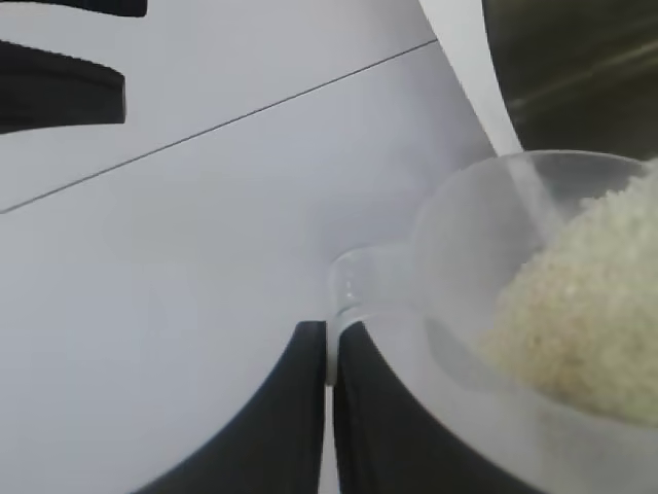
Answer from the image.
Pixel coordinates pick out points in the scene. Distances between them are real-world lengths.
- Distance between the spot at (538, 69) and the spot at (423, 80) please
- It's about 32 cm.
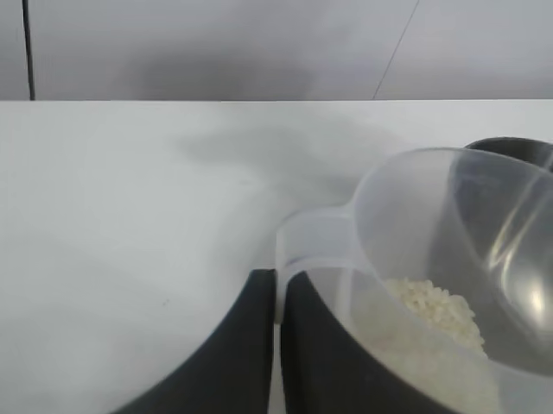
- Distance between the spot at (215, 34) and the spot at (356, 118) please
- It's about 16 cm.
